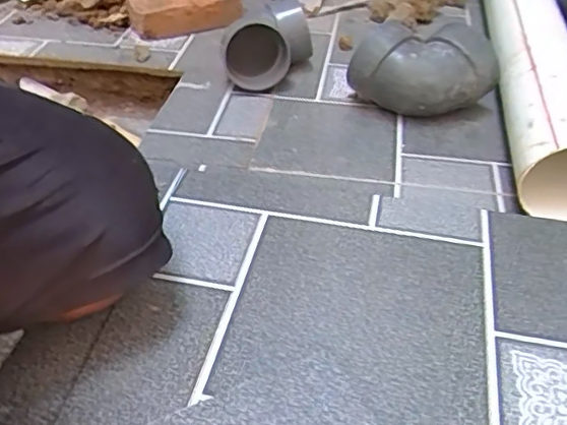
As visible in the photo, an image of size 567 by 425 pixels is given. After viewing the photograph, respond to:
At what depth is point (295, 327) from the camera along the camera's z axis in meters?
0.455

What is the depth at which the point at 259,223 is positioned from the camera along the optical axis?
54.5 centimetres

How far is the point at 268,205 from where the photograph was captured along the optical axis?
56.6cm

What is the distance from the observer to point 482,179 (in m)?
0.632

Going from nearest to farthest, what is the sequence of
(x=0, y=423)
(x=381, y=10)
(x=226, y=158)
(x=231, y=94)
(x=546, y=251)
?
(x=0, y=423) → (x=546, y=251) → (x=226, y=158) → (x=231, y=94) → (x=381, y=10)

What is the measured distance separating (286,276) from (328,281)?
0.118ft

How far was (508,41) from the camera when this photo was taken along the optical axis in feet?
2.368

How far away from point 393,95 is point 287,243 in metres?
0.264

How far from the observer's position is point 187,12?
0.845 metres

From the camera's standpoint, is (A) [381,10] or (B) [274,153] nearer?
(B) [274,153]

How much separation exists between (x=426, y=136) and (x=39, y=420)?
1.594 ft

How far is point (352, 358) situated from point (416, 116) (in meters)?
0.370

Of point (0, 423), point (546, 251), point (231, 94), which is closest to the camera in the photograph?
point (0, 423)

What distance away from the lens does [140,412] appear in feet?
1.311

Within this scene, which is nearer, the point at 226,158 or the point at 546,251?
the point at 546,251

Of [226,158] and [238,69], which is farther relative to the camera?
[238,69]

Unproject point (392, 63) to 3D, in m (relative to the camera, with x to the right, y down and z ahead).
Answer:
(0.125, -0.170, 0.680)

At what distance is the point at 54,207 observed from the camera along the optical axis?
356 mm

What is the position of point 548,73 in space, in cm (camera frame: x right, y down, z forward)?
(27.5, -14.4, 61.8)

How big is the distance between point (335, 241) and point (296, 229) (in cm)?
3.9

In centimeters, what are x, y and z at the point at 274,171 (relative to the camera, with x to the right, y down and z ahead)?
(-0.9, -4.3, 62.1)

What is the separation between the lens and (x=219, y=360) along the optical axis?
43.2 centimetres

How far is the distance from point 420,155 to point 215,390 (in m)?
0.367
